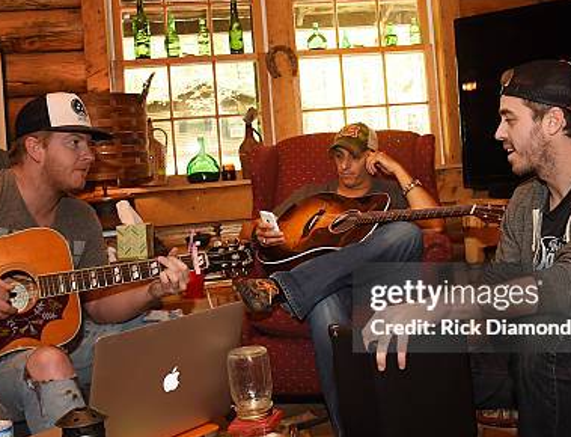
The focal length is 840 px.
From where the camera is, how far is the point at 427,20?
16.1 feet

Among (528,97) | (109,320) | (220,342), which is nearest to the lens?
(220,342)

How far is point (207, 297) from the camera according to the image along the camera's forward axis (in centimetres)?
319

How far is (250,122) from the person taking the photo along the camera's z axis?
14.7 ft

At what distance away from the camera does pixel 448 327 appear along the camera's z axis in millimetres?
2172

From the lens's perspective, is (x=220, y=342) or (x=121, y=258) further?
(x=121, y=258)

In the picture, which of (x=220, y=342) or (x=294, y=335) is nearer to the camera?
(x=220, y=342)

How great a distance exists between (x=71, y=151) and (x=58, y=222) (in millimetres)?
251

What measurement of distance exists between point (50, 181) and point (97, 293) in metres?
0.40

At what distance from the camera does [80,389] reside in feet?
7.63

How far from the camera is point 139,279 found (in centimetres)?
256

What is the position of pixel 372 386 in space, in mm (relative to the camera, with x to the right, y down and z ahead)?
(219, 422, 2126)

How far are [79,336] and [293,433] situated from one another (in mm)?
1053

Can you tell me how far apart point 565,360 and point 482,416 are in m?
0.41

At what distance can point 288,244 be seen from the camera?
10.8 ft

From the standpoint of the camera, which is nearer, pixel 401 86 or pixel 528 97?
pixel 528 97

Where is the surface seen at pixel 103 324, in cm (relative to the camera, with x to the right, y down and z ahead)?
(-60, 35, 277)

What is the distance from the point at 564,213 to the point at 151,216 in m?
2.59

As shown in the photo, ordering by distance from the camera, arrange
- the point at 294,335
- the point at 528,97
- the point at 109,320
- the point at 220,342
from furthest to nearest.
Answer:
1. the point at 294,335
2. the point at 109,320
3. the point at 528,97
4. the point at 220,342

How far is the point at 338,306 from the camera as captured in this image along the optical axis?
313 cm

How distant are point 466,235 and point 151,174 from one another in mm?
1662

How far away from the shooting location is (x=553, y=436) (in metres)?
2.06

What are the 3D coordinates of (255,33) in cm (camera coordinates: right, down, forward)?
(-17, -105, 473)
